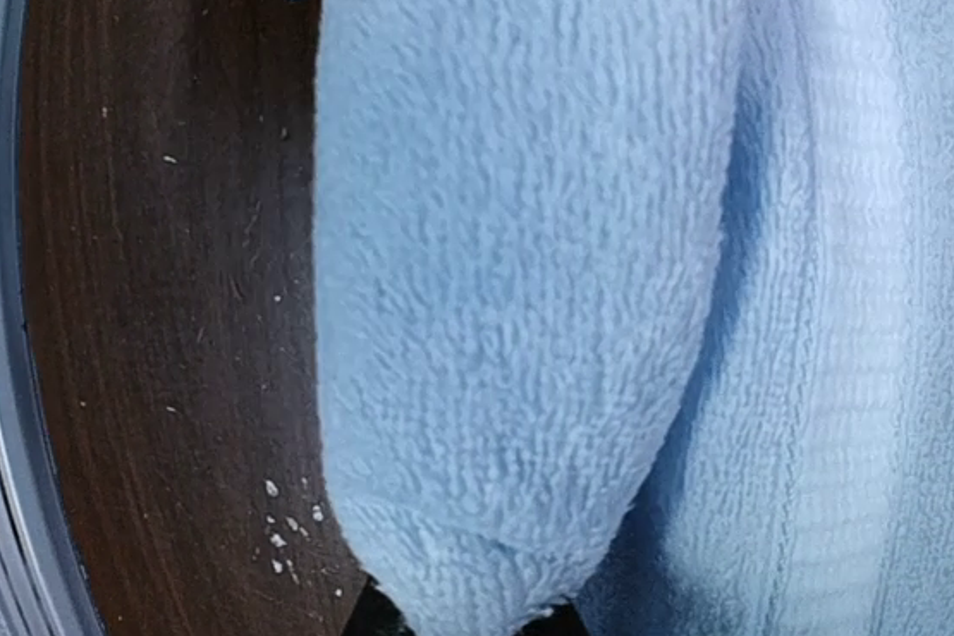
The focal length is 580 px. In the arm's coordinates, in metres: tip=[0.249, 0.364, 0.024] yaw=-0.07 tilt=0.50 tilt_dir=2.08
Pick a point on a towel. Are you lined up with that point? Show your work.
Towel: at (657, 143)
Where the gripper would land: (487, 515)
Error right in the picture ≈ 0.031 m
Error up in the picture ≈ 0.064 m
Picture right, in the arm's axes = (cos(yaw), sin(yaw)) = (cos(-0.07), sin(-0.07)) = (0.998, -0.070)
Picture up, in the arm's axes = (-sin(yaw), cos(yaw)) = (0.070, 0.998)
Move = error right × picture right + error up × picture up = 0.031 × (0.998, -0.070) + 0.064 × (0.070, 0.998) = (0.035, 0.062) m
Target = tip + move = (0.249, 0.364) + (0.035, 0.062) = (0.284, 0.426) m
Length of the move = √(0.035² + 0.062²) = 0.071 m
Lined up (within 0.02 m)? 0.071 ≥ 0.02, so no
